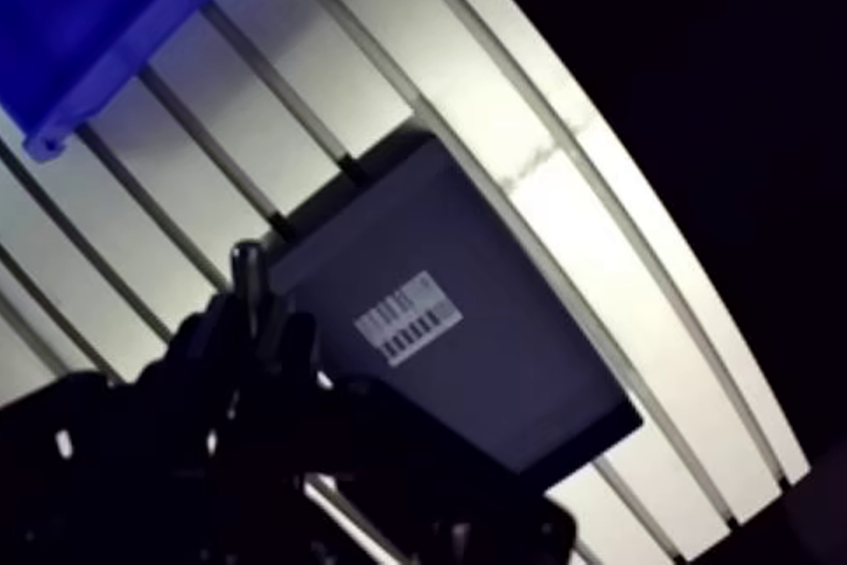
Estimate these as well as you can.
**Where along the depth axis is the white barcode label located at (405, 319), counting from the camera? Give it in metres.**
The white barcode label located at (405, 319) sits 0.374 m from the camera.

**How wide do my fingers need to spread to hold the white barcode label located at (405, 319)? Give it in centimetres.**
A grasp on the white barcode label located at (405, 319) requires a jaw opening of about 3.6 cm.

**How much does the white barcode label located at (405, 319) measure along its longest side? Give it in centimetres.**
The longest visible dimension of the white barcode label located at (405, 319) is 5.1 cm.

